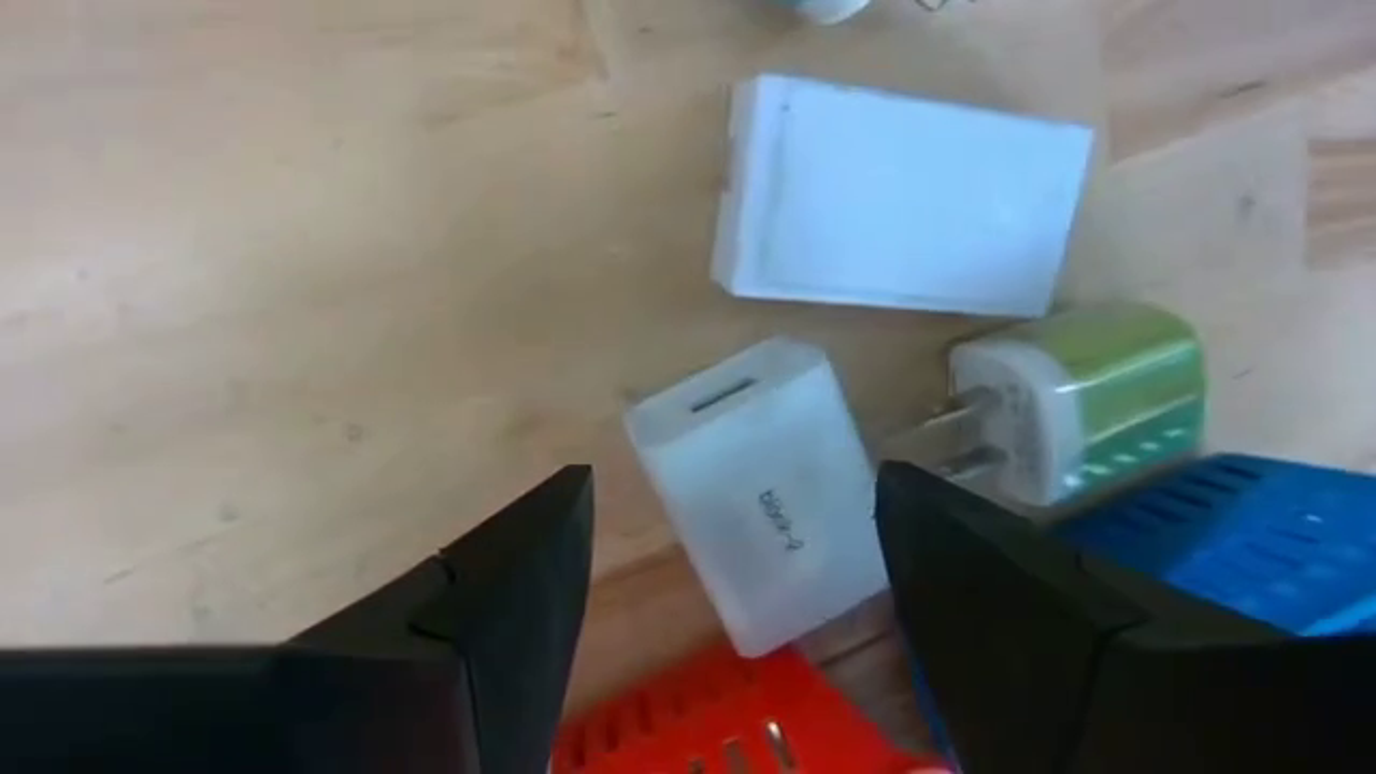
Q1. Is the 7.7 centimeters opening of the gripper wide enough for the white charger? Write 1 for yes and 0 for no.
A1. 1

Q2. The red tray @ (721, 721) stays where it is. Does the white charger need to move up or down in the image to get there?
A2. down

